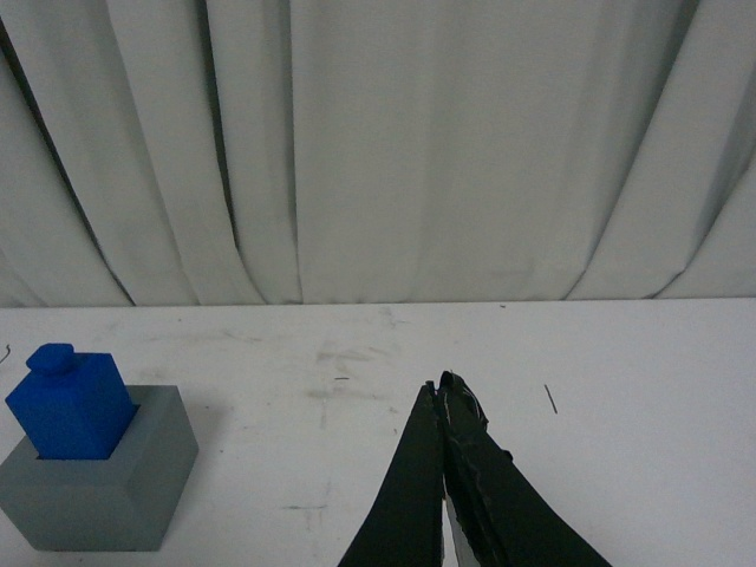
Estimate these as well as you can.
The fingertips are 273 millimetres off the table.
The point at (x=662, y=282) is 36 millimetres above the table.
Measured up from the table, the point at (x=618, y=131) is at 224 millimetres.
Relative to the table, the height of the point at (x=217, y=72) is 282 millimetres.
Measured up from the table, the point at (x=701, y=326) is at 0 millimetres.
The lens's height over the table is 347 millimetres.
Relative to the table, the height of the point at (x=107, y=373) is 130 millimetres.
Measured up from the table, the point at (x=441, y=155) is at 203 millimetres.
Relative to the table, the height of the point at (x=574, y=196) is 156 millimetres.
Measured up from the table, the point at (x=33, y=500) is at 67 millimetres.
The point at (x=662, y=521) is 0 millimetres above the table.
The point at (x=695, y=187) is 168 millimetres above the table.
